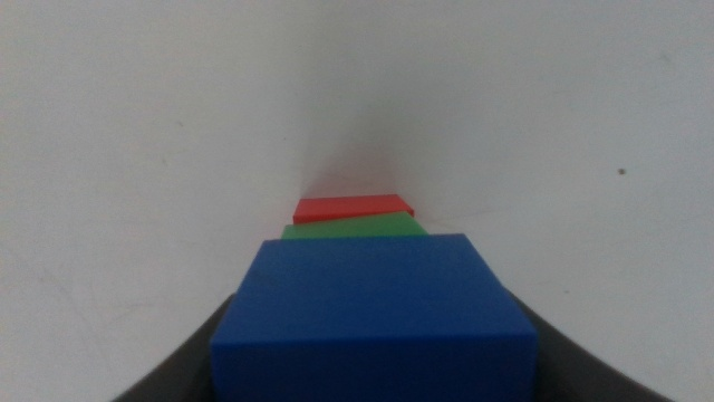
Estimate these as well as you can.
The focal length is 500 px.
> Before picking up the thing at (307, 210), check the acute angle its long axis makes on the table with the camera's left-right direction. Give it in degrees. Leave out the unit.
3
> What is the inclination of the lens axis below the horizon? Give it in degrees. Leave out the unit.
82
